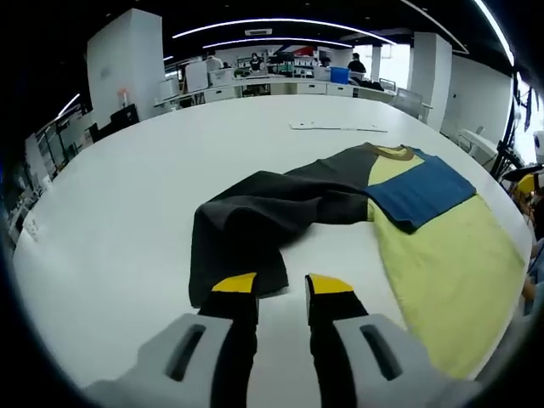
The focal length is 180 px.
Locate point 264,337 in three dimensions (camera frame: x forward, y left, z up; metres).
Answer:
(0.106, 0.011, -0.103)

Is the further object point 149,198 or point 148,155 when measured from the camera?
point 148,155

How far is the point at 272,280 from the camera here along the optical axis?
14.2 cm

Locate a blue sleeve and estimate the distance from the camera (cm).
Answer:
[421, 191], 22.0 cm

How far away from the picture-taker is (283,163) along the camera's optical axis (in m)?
0.287

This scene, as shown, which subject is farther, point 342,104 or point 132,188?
point 342,104

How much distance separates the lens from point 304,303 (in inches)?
5.03

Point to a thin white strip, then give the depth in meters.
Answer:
[340,127], 0.426 meters

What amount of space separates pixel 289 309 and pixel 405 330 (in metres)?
0.106

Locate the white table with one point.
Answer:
(110,195)

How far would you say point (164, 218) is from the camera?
199mm

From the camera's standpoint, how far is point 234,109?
2.066 feet

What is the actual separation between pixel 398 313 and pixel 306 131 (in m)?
0.398

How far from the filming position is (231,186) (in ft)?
0.737

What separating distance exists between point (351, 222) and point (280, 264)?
93 millimetres

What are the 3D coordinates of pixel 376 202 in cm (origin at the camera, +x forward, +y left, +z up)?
(19.9, -11.8, -0.2)

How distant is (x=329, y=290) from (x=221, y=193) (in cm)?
17.9

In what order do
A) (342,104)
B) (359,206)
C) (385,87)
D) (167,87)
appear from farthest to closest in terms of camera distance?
(385,87) → (167,87) → (342,104) → (359,206)

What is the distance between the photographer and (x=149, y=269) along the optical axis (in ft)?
0.472

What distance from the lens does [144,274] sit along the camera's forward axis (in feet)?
0.451

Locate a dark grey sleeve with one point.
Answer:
[255,221]
